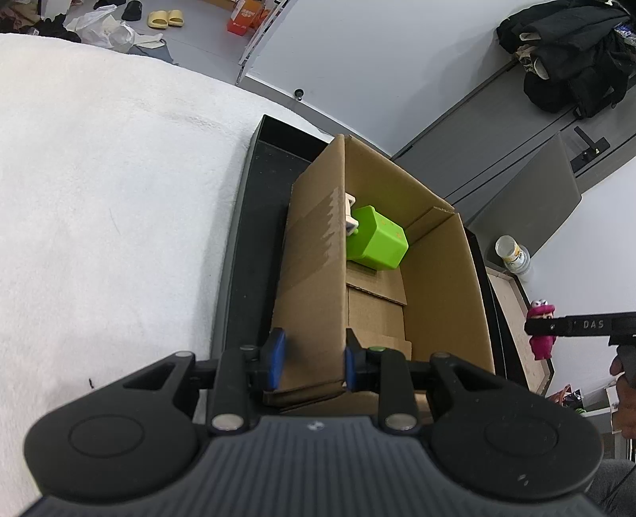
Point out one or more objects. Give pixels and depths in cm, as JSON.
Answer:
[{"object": "open cardboard box", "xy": [314, 278], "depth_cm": 17.9}]

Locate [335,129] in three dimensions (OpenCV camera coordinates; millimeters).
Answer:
(111, -684, 1404)

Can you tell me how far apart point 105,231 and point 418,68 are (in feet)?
4.663

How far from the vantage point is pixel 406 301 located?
12.16 inches

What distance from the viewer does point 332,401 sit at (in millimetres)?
130

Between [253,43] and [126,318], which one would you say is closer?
[126,318]

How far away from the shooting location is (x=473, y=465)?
0.040 m

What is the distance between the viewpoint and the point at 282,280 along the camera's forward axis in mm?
217

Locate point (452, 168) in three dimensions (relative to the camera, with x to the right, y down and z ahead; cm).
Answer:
(64.4, -44.0, 122.3)

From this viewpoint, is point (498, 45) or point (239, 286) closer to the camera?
point (239, 286)

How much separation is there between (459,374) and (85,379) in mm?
193

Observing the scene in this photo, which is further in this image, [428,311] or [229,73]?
[229,73]

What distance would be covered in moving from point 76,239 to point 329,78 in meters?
1.332

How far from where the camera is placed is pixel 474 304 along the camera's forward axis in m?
0.238

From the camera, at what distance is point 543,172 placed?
1.851 feet

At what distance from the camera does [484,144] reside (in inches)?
42.56

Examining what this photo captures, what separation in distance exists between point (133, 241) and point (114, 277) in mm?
32

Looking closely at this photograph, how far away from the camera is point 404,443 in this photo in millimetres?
50
